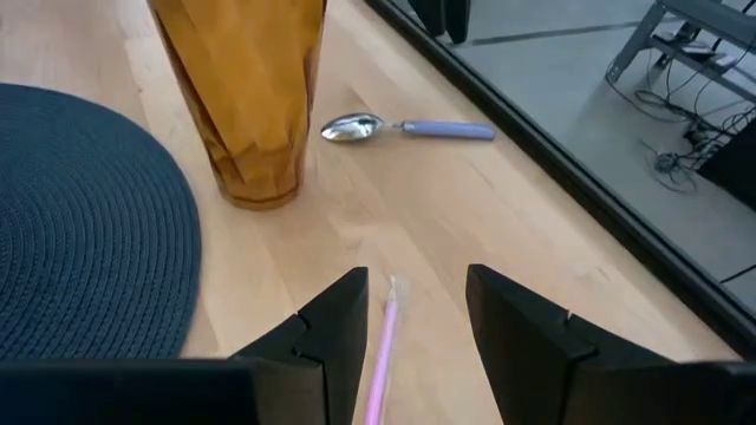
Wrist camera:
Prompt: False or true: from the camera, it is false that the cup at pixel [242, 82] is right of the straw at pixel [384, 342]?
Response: True.

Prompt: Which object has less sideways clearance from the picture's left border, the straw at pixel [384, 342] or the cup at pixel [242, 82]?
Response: The cup.

